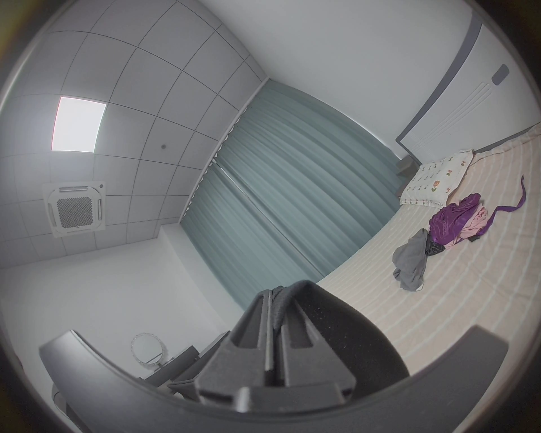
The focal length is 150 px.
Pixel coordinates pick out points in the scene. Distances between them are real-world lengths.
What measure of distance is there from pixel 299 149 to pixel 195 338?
323.7 centimetres

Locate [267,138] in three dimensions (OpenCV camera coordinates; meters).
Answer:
(-0.041, -1.116, 1.927)

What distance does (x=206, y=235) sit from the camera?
258.9 centimetres

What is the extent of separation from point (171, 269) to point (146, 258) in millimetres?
551

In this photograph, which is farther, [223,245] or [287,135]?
[223,245]

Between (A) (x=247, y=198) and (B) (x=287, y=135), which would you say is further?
(A) (x=247, y=198)

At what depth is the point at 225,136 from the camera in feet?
7.23

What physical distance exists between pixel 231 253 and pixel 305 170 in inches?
67.34

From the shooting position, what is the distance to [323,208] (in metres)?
1.70

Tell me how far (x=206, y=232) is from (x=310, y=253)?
1897mm

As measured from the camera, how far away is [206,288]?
2.32 metres

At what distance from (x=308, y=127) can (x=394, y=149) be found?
3.508 ft

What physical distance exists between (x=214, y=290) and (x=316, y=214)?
2.17m

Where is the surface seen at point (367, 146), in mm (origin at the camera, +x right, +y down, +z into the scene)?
(1132, -821, 1412)

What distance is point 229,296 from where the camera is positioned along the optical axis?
245.6 cm

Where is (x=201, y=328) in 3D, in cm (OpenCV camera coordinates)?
(-116.0, 188.4, 194.5)

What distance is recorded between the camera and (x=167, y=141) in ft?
5.16

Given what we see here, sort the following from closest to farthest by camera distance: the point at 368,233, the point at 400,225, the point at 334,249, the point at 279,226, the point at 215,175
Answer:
the point at 400,225 < the point at 368,233 < the point at 334,249 < the point at 279,226 < the point at 215,175

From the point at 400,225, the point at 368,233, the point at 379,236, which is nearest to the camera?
the point at 400,225

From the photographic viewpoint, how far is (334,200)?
5.370 feet

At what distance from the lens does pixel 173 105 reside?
4.174 feet

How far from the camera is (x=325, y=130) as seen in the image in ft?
5.21

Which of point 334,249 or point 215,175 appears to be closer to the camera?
point 334,249
